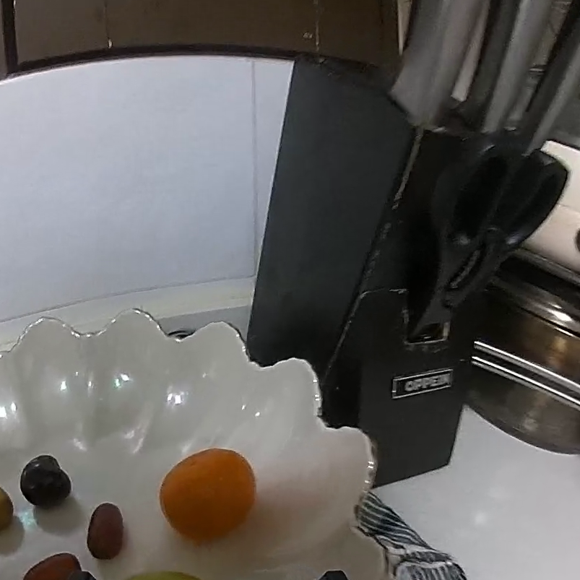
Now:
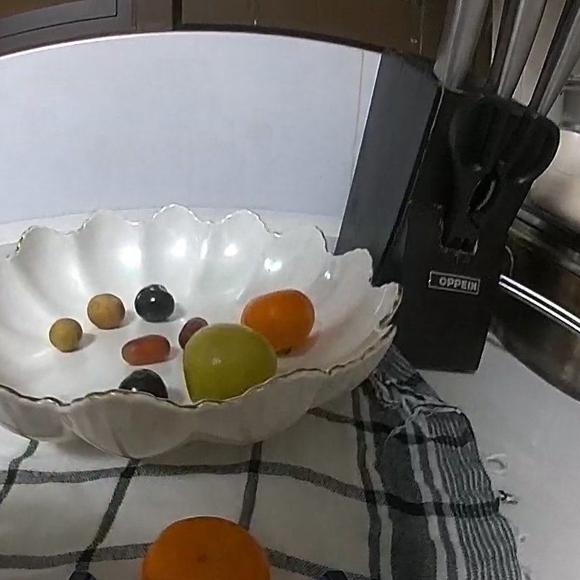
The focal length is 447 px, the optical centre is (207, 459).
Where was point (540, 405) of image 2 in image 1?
[521, 481]
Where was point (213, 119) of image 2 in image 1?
[71, 187]
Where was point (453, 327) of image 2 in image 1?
[421, 428]
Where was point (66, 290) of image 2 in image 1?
out of view
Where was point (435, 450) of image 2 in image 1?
out of view
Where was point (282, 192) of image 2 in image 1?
[173, 262]
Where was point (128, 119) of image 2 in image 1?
out of view
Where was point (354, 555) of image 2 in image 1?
out of view
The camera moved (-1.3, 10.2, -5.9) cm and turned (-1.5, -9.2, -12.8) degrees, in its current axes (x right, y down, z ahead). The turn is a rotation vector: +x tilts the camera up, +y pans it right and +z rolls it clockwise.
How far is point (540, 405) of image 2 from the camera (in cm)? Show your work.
Match in image 1: (521, 481)
Lens distortion: too large to triangulate
Depth by eye ≈ 27.3 cm
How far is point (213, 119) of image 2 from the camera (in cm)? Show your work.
Match in image 1: (71, 187)
Lens distortion: too large to triangulate
Depth by eye ≈ 32.3 cm
